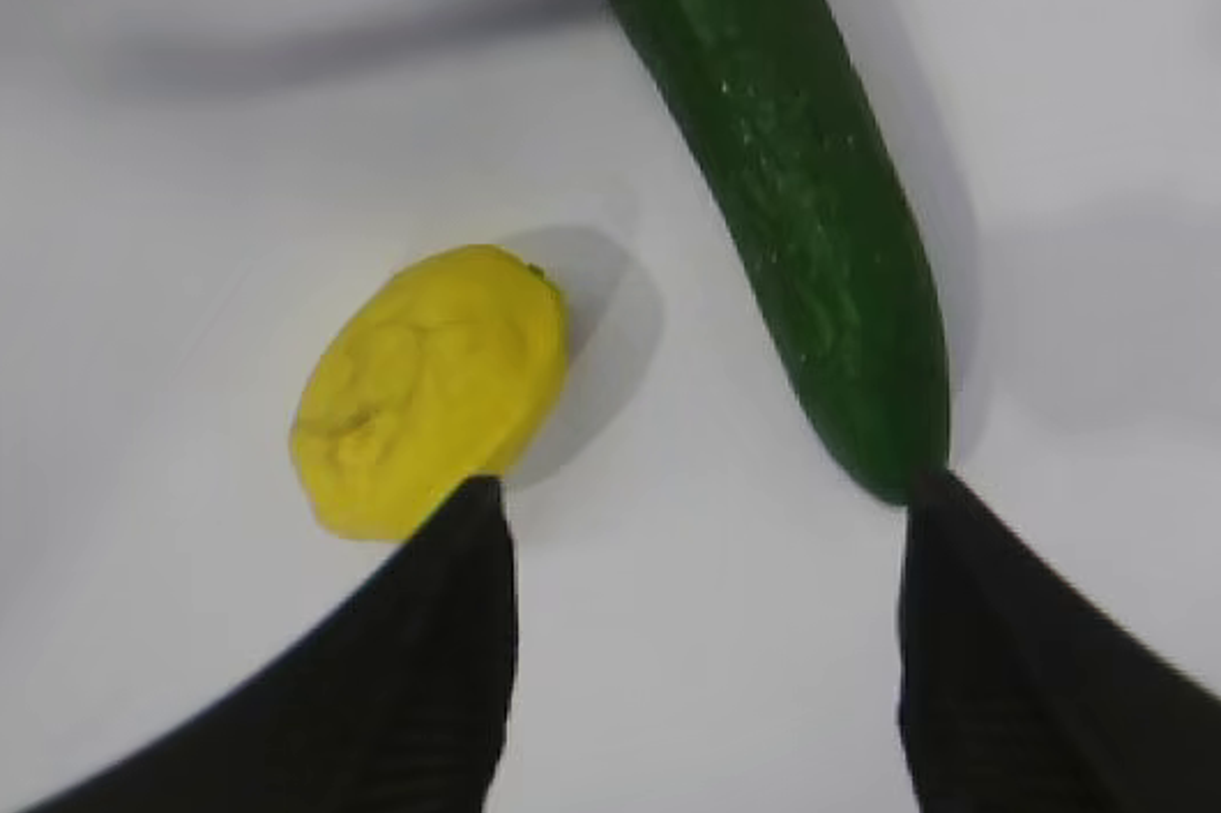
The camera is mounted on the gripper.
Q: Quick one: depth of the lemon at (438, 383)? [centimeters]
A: From the lens, the lemon at (438, 383) is about 22.8 centimeters away.
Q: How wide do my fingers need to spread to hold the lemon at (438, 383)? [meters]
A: The physical width of the lemon at (438, 383) comes out to 0.044 meters.
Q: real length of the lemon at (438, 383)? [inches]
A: The estimated length of the lemon at (438, 383) is 2.6 inches.
